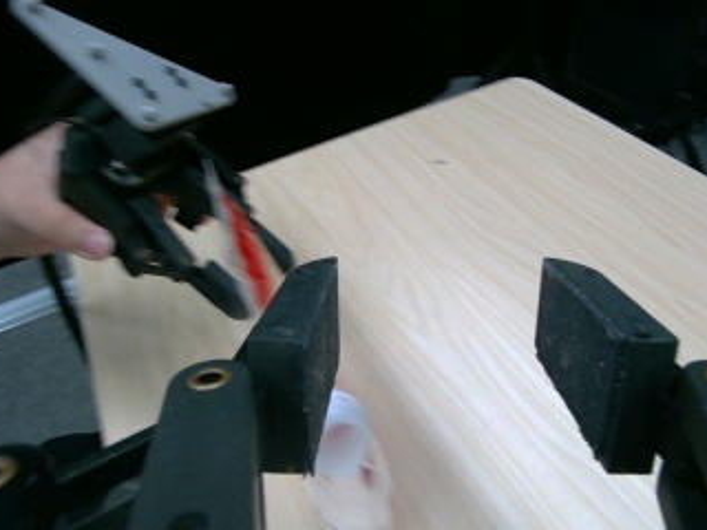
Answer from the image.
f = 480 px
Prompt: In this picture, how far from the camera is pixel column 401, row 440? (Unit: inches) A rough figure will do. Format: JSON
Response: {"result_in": 13}

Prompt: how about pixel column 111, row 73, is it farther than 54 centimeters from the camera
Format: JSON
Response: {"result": false}

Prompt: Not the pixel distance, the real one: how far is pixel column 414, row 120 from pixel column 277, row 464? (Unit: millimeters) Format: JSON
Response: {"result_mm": 564}

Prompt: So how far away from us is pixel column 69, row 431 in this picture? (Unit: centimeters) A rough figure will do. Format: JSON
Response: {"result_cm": 102}

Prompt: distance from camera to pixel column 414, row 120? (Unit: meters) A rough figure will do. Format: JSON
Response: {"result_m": 0.59}

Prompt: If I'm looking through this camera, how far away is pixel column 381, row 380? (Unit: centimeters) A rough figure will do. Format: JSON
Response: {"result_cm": 35}

